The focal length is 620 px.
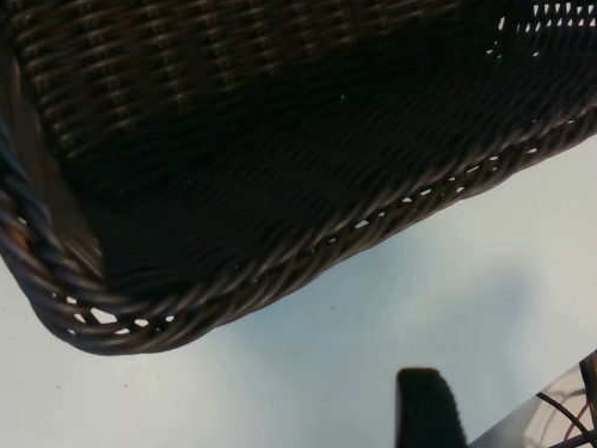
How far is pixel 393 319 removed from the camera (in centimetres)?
27.6

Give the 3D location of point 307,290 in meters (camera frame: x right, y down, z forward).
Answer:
(0.004, 0.027, 0.249)

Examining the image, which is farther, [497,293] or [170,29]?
[497,293]

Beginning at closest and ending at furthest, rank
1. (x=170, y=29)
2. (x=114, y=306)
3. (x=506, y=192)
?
(x=114, y=306), (x=170, y=29), (x=506, y=192)

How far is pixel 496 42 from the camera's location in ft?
0.814

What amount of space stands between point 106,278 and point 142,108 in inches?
2.76

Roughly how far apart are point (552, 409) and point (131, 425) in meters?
0.242

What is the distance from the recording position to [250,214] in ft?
0.579

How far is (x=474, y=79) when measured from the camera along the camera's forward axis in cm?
22.6

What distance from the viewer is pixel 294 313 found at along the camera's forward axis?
0.248 metres

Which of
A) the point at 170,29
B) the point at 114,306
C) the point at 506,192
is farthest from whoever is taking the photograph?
the point at 506,192

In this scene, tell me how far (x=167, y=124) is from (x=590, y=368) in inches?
11.32

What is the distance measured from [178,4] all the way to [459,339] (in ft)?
0.661

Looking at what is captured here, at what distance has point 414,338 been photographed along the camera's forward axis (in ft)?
0.939

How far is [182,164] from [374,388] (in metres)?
0.139

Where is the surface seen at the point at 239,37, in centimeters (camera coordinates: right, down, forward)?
(-2.0, -6.3, 20.7)

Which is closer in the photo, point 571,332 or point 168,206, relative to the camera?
point 168,206

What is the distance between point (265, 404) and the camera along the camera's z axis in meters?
0.250

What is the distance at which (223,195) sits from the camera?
7.55 inches

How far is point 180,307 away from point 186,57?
0.091m

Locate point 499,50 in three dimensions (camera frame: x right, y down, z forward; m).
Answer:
(0.079, -0.068, 0.242)

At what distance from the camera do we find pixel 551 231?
1.056 feet
